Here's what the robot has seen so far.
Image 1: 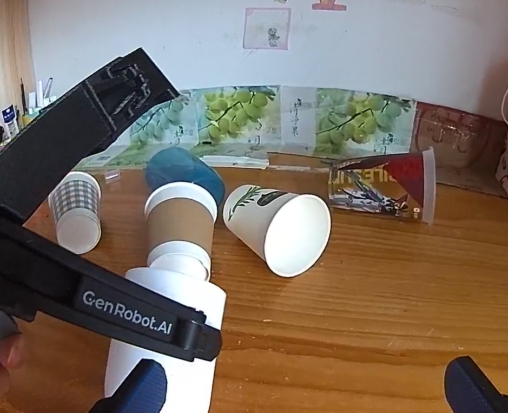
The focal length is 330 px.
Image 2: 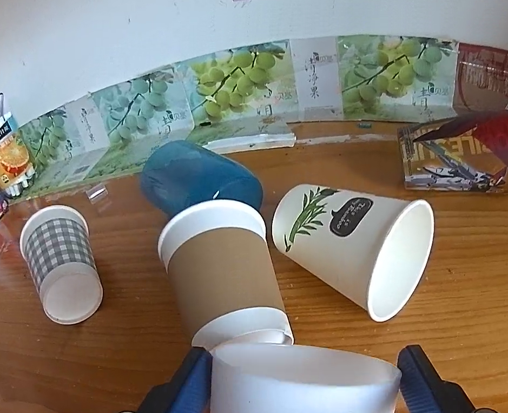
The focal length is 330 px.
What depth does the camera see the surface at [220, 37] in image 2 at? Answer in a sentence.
From the look of it, the surface at [220, 37] in image 2 is 39.4 centimetres from the camera.
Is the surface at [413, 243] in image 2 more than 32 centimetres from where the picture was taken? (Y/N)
N.
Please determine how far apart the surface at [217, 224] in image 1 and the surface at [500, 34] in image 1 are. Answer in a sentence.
The distance of the surface at [217, 224] in image 1 from the surface at [500, 34] in image 1 is about 49.5 centimetres.
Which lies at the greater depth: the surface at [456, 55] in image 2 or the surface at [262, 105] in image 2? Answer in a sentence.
Looking at the surface at [456, 55] in image 2 and the surface at [262, 105] in image 2, the one further back is the surface at [262, 105] in image 2.
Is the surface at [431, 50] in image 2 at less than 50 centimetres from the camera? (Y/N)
Y.
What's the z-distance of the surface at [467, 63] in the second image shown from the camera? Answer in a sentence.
The distance between the camera and the surface at [467, 63] in the second image shown comes out to 34.6 centimetres.
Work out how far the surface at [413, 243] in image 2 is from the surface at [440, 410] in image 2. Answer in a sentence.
In the real scene, the surface at [413, 243] in image 2 and the surface at [440, 410] in image 2 are separated by 12.1 centimetres, point to point.
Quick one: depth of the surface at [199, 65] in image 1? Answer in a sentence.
The distance between the camera and the surface at [199, 65] in image 1 comes out to 53.1 centimetres.
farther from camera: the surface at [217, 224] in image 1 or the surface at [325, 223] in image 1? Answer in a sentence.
Given the surface at [217, 224] in image 1 and the surface at [325, 223] in image 1, the farther one from the lens is the surface at [217, 224] in image 1.
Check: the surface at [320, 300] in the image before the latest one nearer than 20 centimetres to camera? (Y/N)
N.
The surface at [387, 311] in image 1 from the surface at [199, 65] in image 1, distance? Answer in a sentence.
Between the surface at [387, 311] in image 1 and the surface at [199, 65] in image 1, the distance is 48.0 centimetres.
